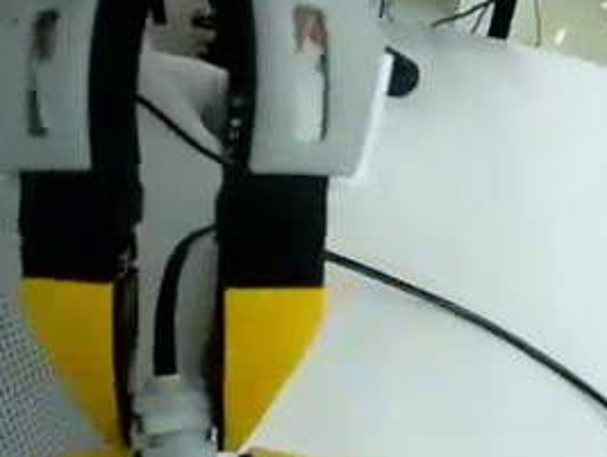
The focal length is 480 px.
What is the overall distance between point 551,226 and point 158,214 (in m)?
0.324

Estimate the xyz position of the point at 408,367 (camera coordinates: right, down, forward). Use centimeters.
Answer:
(6.8, 8.6, 29.0)

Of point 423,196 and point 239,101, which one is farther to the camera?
point 423,196

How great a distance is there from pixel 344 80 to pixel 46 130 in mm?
59

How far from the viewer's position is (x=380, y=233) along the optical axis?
1.154 ft

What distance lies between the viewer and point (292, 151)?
0.295 feet

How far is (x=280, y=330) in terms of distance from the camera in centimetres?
9.7

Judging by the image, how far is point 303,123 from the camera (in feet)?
0.299

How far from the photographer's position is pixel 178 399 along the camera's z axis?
10.0cm

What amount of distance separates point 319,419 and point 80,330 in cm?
20.4

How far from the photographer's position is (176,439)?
3.83 inches

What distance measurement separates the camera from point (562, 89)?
0.514 m

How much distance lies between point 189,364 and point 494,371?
7.87 inches

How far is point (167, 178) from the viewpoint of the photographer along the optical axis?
1.166 feet

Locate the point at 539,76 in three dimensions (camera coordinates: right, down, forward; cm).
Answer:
(30.2, -18.5, 52.4)

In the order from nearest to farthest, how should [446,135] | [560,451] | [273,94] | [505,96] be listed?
[273,94], [560,451], [446,135], [505,96]

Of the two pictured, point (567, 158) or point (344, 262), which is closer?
point (344, 262)

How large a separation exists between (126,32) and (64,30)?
16mm

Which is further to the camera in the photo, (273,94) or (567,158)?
(567,158)

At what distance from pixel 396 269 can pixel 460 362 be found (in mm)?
79

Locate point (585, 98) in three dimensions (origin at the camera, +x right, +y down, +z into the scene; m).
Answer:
(0.362, -0.159, 0.511)

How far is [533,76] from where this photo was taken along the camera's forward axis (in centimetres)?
52.1

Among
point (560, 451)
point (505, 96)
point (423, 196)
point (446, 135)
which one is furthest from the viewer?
point (505, 96)
